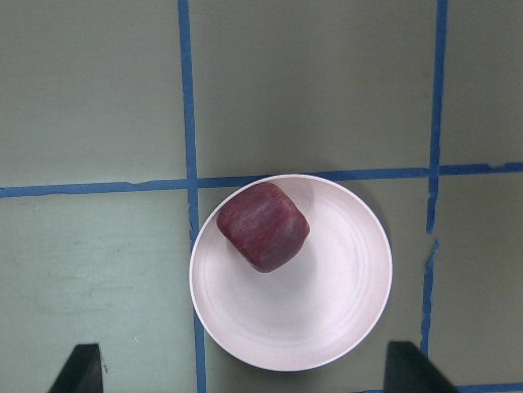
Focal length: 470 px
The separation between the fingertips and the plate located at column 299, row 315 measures 34.3 centimeters.
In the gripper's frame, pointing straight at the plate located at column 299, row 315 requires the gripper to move down.
